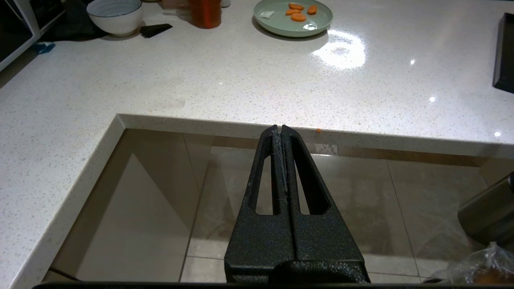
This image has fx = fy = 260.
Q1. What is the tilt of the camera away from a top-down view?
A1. Approximately 40 degrees.

